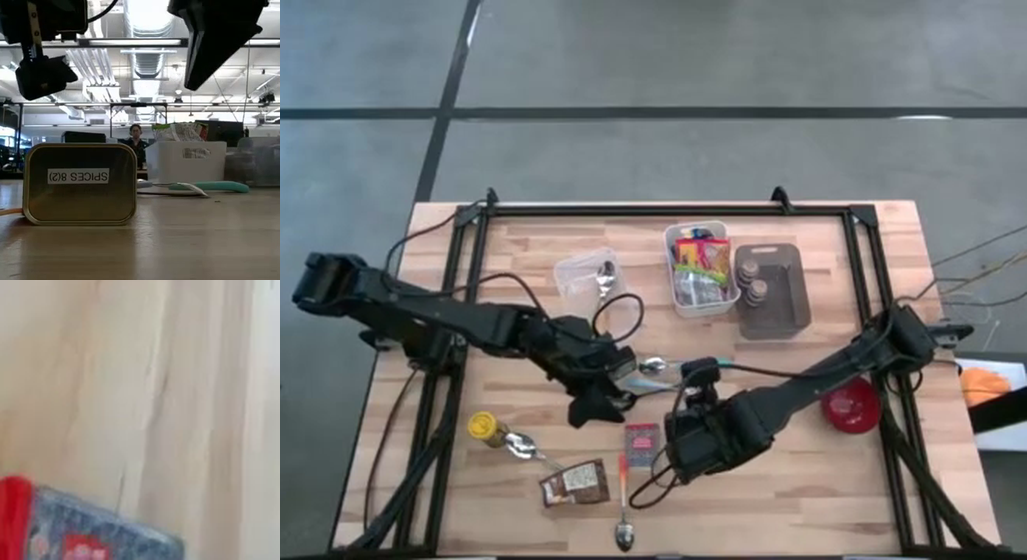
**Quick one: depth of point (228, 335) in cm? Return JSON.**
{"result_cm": 40.0}

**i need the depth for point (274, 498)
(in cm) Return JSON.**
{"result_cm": 37.9}

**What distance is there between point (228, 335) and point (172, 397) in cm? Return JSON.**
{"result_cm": 7.6}

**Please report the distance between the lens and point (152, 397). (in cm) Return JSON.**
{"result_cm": 33.7}

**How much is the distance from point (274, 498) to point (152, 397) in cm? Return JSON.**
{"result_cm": 10.5}

